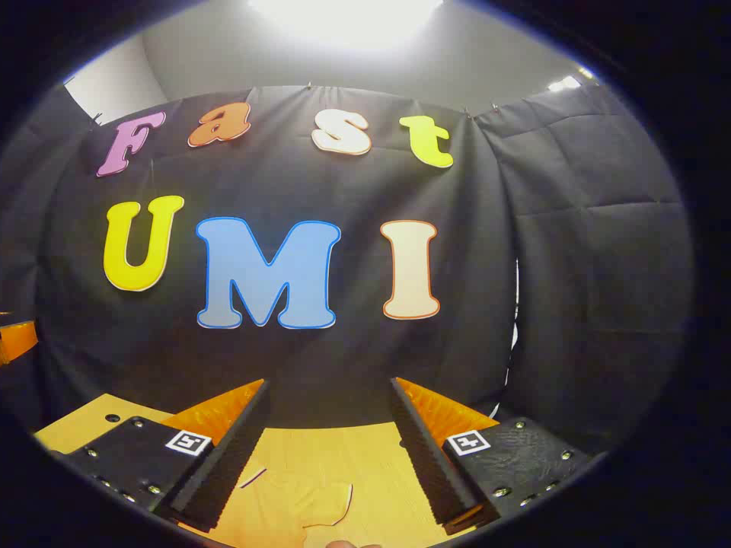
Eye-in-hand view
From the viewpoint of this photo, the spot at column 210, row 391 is 0.483 meters away.
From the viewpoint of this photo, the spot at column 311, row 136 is 0.595 meters away.
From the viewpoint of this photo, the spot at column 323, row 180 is 0.599 meters away.
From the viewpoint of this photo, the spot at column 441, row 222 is 0.688 meters away.
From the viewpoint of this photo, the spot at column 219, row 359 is 0.500 meters away.
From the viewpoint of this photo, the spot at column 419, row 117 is 0.707 meters away.
